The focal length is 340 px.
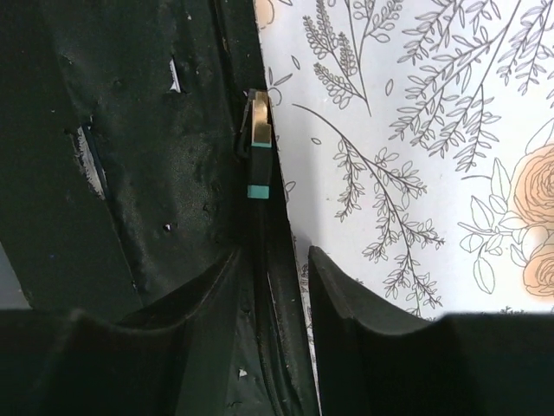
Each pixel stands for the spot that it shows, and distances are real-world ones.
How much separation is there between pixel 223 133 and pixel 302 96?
3.4 centimetres

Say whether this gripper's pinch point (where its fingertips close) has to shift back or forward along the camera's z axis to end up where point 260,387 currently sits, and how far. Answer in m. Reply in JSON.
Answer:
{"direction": "forward", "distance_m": 0.033}

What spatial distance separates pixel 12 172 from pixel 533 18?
0.21 m

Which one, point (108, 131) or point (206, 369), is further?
point (108, 131)

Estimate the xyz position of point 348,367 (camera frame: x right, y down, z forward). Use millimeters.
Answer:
(13, 29, 62)

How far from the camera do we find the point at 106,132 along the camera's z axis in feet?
0.45

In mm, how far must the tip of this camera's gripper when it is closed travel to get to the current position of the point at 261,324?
42

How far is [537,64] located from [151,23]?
0.14 m

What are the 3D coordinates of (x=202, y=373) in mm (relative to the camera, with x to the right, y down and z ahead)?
(-16, 34, 71)

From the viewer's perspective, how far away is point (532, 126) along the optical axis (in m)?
0.13

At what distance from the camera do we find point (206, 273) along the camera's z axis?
0.11 meters

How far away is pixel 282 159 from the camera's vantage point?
138 mm

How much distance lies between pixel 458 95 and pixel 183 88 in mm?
106

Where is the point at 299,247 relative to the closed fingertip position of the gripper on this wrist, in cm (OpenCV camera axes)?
(1.1, -0.3, 0.2)

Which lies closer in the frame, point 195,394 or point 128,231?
point 195,394

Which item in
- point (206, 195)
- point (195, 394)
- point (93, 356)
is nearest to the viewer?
point (93, 356)

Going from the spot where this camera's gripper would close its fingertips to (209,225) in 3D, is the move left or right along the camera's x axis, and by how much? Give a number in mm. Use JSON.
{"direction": "left", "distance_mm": 28}

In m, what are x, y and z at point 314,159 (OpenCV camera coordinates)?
(0.015, -0.021, 0.138)

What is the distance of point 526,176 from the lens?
138mm

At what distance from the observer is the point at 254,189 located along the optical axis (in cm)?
13.8

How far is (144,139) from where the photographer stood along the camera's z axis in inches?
5.45

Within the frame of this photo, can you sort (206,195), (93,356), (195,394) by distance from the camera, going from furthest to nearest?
(206,195) > (195,394) > (93,356)

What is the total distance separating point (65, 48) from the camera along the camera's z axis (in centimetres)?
12.8

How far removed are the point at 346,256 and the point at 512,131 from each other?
0.08m

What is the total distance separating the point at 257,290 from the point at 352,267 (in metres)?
0.05

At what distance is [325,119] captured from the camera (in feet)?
0.43

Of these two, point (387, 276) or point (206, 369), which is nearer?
point (206, 369)
